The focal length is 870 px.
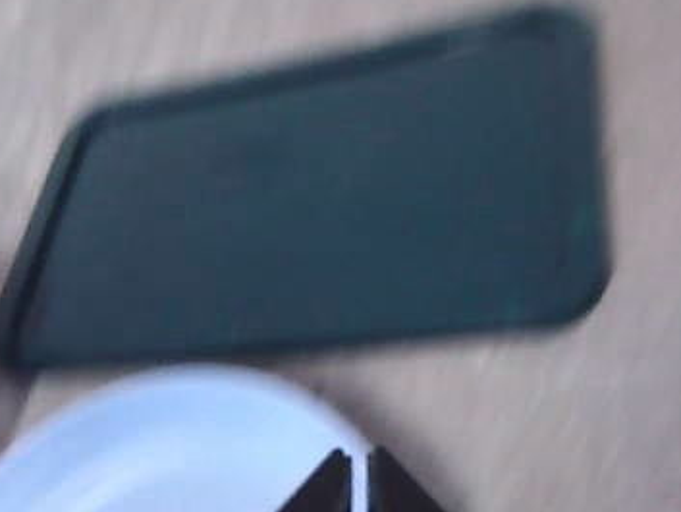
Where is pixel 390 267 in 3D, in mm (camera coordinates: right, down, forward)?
(19, 4, 321)

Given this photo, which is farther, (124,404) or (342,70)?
(342,70)

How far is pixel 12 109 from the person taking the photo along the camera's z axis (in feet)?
1.652

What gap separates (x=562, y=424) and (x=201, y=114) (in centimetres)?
23.3

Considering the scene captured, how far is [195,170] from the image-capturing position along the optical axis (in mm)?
395

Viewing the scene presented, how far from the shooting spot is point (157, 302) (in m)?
0.361

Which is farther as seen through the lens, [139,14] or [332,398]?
[139,14]

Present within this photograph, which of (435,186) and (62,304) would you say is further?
(62,304)

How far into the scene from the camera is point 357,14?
0.418 m

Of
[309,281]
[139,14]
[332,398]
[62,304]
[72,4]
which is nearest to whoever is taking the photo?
[332,398]

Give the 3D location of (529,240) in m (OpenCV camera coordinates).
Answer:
(0.066, -0.005, 0.304)

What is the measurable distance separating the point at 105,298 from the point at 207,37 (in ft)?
0.527

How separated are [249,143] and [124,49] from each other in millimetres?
144

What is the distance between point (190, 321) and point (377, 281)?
80 mm

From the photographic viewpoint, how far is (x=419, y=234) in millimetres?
324

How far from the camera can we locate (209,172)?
390 millimetres

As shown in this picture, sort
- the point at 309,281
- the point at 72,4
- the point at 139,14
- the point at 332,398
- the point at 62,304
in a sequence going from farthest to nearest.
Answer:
the point at 72,4 → the point at 139,14 → the point at 62,304 → the point at 309,281 → the point at 332,398

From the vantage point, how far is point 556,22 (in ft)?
1.161

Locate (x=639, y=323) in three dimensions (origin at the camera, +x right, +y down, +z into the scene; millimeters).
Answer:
(95, 21, 275)

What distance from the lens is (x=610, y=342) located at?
0.276 meters

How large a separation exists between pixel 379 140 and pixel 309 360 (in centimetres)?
9.8

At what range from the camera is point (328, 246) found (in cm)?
33.9

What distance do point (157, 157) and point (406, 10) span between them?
0.135m
